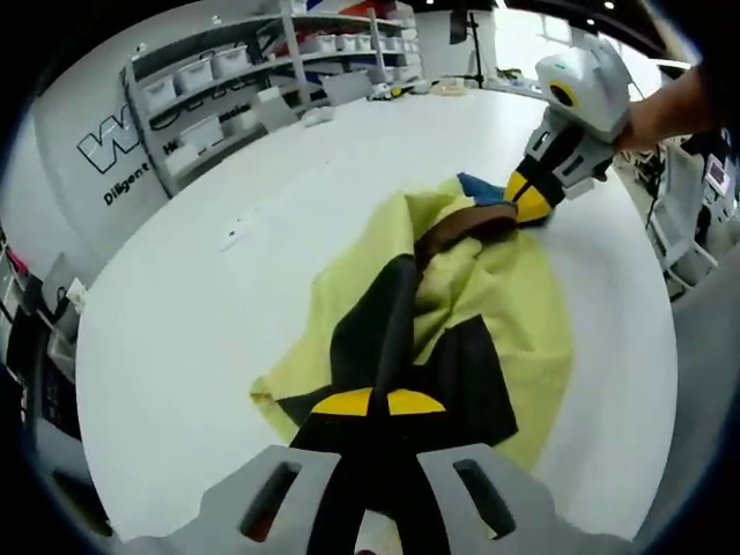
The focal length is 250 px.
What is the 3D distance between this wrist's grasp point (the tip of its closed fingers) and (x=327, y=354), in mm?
46

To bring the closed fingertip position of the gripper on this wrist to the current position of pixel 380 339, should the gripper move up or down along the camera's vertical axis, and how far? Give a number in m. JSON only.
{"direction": "up", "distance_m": 0.020}

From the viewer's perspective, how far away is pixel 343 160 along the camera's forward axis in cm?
42.6

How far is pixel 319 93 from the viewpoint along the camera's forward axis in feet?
7.505

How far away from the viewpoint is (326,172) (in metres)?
0.395

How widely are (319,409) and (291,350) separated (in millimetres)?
98

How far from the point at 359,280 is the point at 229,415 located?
0.149 m

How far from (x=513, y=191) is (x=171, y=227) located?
639 mm

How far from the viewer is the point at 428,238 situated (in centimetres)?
18.7

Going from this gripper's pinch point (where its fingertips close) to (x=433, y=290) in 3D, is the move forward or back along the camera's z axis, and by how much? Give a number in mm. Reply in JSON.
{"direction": "forward", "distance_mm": 41}

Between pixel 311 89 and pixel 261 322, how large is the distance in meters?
3.153

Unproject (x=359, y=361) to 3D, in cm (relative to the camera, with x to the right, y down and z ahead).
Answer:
(-0.8, 4.3, 12.0)

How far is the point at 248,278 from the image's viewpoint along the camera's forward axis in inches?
9.58

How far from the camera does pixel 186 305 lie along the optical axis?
232 mm

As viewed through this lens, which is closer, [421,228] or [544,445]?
[544,445]

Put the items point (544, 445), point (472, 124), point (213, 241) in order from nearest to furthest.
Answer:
point (544, 445), point (213, 241), point (472, 124)

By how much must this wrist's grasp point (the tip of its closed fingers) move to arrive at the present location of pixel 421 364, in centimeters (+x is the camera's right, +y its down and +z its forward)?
(3.2, 0.5, 2.3)

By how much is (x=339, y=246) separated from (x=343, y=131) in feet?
1.681

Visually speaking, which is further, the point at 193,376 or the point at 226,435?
the point at 193,376

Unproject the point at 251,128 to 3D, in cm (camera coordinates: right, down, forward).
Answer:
(-107.3, -128.5, 165.4)

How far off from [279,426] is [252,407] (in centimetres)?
3.0

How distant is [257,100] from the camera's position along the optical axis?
160.8 centimetres

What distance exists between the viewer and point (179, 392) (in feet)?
0.516

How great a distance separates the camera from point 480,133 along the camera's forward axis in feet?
1.538

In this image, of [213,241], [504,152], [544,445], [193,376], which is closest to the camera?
[544,445]

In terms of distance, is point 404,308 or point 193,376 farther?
point 193,376

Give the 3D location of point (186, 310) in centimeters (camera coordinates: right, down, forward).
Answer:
(-22.3, 4.0, 22.6)
